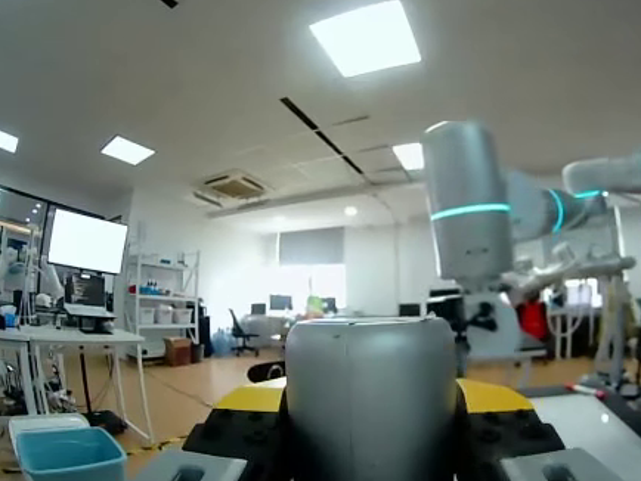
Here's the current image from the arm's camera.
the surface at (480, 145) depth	31.5 cm.
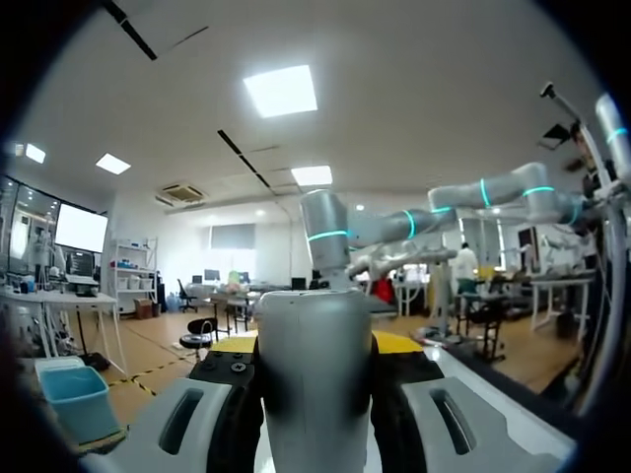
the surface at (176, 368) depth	148.6 cm.
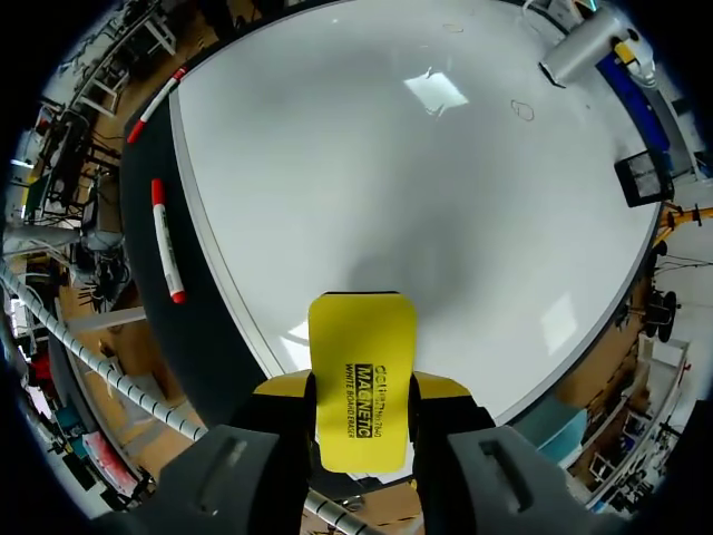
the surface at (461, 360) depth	17.2 cm.
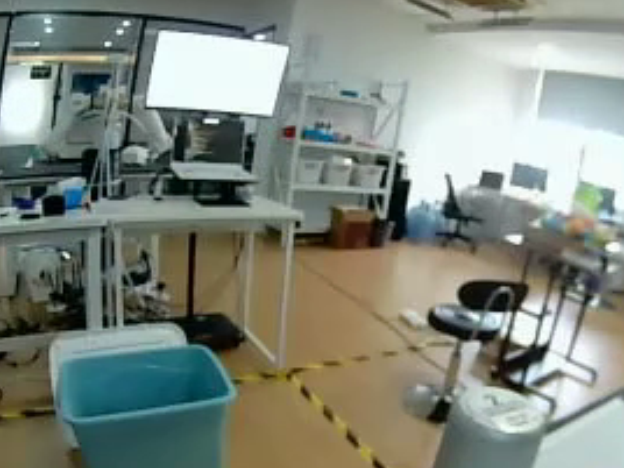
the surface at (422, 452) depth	169.2 cm.
